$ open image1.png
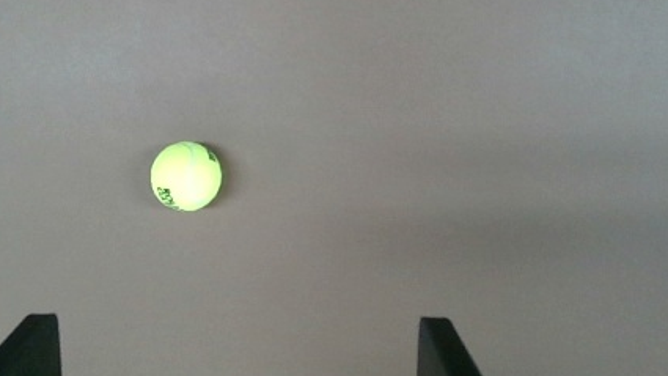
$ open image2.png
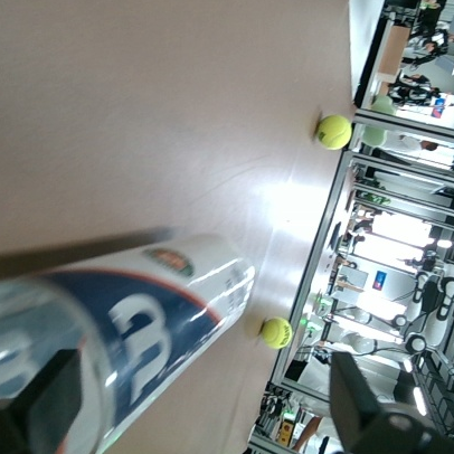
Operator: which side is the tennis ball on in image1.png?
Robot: left
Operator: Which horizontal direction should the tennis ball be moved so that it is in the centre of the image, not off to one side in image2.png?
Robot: left
